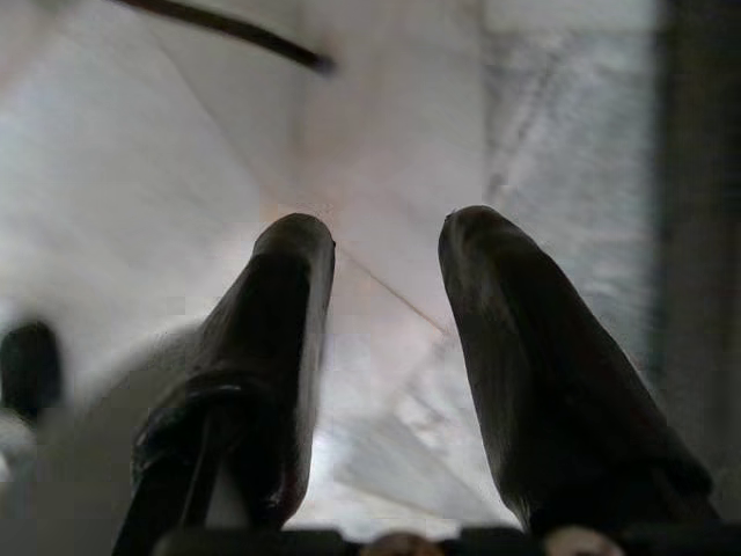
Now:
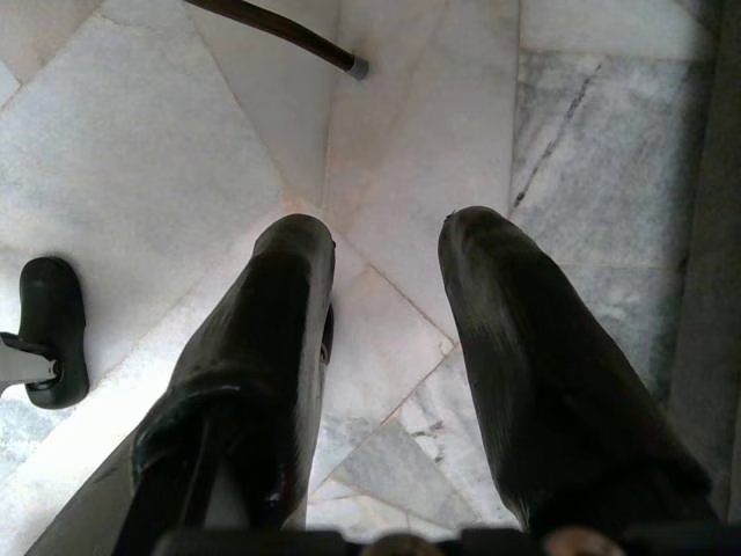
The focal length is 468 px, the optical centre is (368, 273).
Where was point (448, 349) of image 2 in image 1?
[440, 340]
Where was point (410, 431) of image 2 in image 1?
[406, 424]
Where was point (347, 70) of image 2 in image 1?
[313, 68]
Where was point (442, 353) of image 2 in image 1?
[435, 345]
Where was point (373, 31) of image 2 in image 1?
[336, 28]
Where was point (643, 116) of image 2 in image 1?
[613, 89]
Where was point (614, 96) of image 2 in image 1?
[582, 72]
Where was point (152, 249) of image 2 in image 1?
[133, 266]
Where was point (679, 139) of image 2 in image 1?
[651, 109]
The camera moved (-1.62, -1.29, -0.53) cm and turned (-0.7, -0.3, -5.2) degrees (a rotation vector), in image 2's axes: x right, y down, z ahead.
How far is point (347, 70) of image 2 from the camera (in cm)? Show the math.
Same point in image 1: (313, 68)
Lens distortion: small
Corrected for the turn = (313, 68) rotated by (0.7, 0.3, 5.2) degrees = (334, 57)
Shift in x = 334 - 347 = -13 px
Pixels from centre = 334 - 368 = -34 px
Depth = (focal length × move right - pixels from centre × move ahead) / shift = (468 × (-1.62) - (-34) × (-0.53)) / (-13) = (-758.16 - 18.02) / (-13) = -776.18 / (-13) = 59.7 cm
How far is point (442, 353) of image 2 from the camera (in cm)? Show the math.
Same point in image 1: (435, 345)
Lens distortion: small
Corrected for the turn = (435, 345) rotated by (0.7, 0.3, 5.2) degrees = (431, 345)
Shift in x = 431 - 442 = -11 px
Pixels from centre = 431 - 368 = 63 px
Depth = (focal length × move right - pixels from centre × move ahead) / shift = (468 × (-1.62) - 63 × (-0.53)) / (-11) = (-758.16 - (-33.39)) / (-11) = -724.77 / (-11) = 65.9 cm
